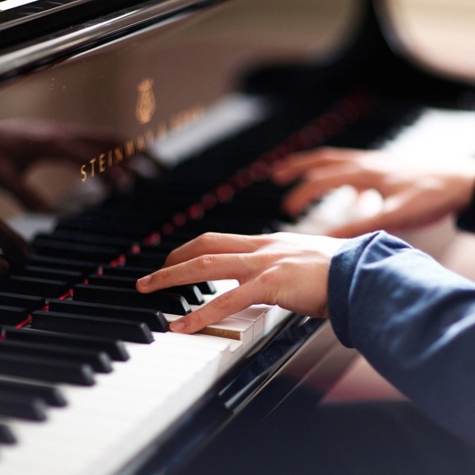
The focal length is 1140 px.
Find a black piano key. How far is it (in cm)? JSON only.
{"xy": [72, 341], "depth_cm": 77.8}
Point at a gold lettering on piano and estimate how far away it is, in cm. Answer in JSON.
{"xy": [140, 142], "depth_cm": 104.8}
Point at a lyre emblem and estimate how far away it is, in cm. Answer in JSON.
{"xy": [145, 101], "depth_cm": 105.6}
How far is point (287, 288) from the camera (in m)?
0.84
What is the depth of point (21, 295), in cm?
83.8
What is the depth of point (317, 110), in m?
1.40
